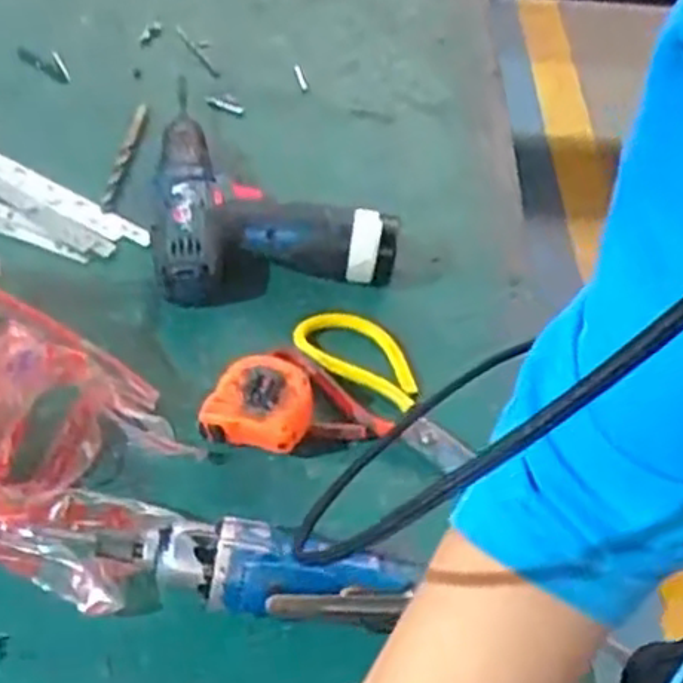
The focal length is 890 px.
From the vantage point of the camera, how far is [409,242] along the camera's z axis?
75.2 centimetres

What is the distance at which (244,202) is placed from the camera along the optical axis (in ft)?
2.308

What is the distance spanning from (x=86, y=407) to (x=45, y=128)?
420mm

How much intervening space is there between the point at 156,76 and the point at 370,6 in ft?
0.789

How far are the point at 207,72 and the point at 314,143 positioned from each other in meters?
0.124

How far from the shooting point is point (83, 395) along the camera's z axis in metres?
0.586

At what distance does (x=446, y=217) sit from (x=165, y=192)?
241 mm

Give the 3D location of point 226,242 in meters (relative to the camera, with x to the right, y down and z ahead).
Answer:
(-0.087, -0.072, 0.668)

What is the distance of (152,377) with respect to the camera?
24.98 inches

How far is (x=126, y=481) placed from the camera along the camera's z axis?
22.72 inches

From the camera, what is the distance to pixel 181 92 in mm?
804

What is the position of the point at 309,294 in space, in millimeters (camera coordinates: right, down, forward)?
(-26, -35, 700)

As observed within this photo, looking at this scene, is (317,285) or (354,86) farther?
(354,86)

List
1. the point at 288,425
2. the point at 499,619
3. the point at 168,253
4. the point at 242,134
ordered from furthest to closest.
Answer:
the point at 242,134
the point at 168,253
the point at 288,425
the point at 499,619

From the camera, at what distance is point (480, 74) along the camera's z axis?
0.940 m

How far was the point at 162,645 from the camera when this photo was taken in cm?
51.0

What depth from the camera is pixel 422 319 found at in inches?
27.37

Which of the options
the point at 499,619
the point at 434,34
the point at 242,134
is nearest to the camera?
the point at 499,619

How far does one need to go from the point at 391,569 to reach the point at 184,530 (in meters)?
0.125

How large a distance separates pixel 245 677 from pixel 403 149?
1.624 ft

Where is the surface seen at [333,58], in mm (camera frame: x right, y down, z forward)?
(-11, -272, 899)

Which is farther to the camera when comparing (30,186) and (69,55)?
(69,55)

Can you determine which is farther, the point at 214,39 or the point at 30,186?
the point at 214,39
